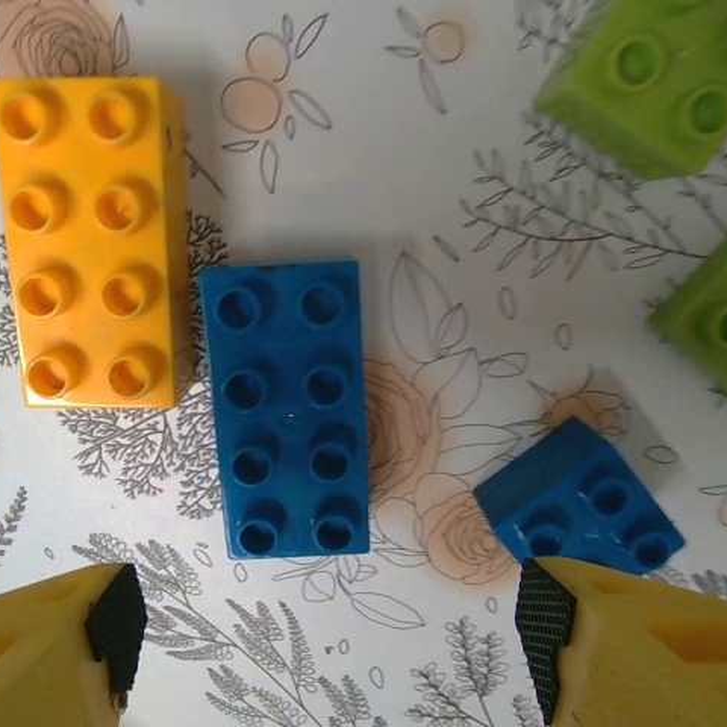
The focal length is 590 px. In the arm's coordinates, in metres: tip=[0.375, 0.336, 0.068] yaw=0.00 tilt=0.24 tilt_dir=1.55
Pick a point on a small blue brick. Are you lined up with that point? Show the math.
Small blue brick: pixel (580, 508)
Going straight down, the gripper lands at: (328, 502)
Gap right in the picture ≈ 0.054 m
Gap up in the picture ≈ -0.003 m
Picture right, in the arm's axes = (cos(yaw), sin(yaw)) = (cos(0.00), sin(0.00)) = (1.000, 0.000)
Picture up, in the arm's axes = (-sin(yaw), cos(yaw)) = (0.000, 1.000)
Move = gap right × picture right + gap up × picture up = 0.054 × (1.000, 0.000) + (-0.003) × (0.000, 1.000) = (0.054, -0.003) m
Target = tip + move = (0.375, 0.336) + (0.054, -0.003) = (0.429, 0.333) m
Length of the move = √(0.054² + (-0.003)²) = 0.054 m
Lined up (within 0.02 m)? 0.054 ≥ 0.02, so no
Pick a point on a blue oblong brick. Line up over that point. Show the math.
Blue oblong brick: pixel (287, 406)
Going straight down, the gripper lands at: (328, 502)
Gap right in the picture ≈ -0.008 m
Gap up in the picture ≈ 0.021 m
Picture right, in the arm's axes = (cos(yaw), sin(yaw)) = (cos(0.00), sin(0.00)) = (1.000, 0.000)
Picture up, in the arm's axes = (-sin(yaw), cos(yaw)) = (0.000, 1.000)
Move = gap right × picture right + gap up × picture up = -0.008 × (1.000, 0.000) + 0.021 × (0.000, 1.000) = (-0.008, 0.021) m
Target = tip + move = (0.375, 0.336) + (-0.008, 0.021) = (0.367, 0.357) m
Length of the move = √((-0.008)² + 0.021²) = 0.022 m
Lined up before the move (within 0.02 m)? 0.022 ≥ 0.02, so no
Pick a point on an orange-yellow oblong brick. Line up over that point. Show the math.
Orange-yellow oblong brick: pixel (85, 243)
Going straight down, the gripper lands at: (328, 502)
Gap right in the picture ≈ -0.046 m
Gap up in the picture ≈ 0.054 m
Picture right, in the arm's axes = (cos(yaw), sin(yaw)) = (cos(0.00), sin(0.00)) = (1.000, 0.000)
Picture up, in the arm's axes = (-sin(yaw), cos(yaw)) = (0.000, 1.000)
Move = gap right × picture right + gap up × picture up = -0.046 × (1.000, 0.000) + 0.054 × (0.000, 1.000) = (-0.046, 0.054) m
Target = tip + move = (0.375, 0.336) + (-0.046, 0.054) = (0.329, 0.390) m
Length of the move = √((-0.046)² + 0.054²) = 0.071 m
Lined up before the move (within 0.02 m)? 0.071 ≥ 0.02, so no
